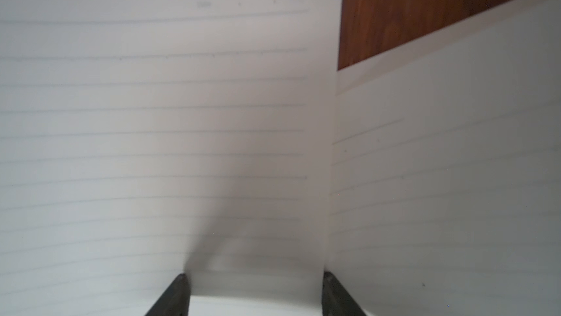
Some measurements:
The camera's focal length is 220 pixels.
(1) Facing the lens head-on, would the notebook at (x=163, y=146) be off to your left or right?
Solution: right
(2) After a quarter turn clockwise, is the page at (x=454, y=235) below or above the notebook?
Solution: below
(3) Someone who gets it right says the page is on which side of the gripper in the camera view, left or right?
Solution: right
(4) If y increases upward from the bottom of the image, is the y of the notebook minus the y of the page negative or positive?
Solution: positive
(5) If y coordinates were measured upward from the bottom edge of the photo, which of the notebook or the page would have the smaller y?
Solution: the page
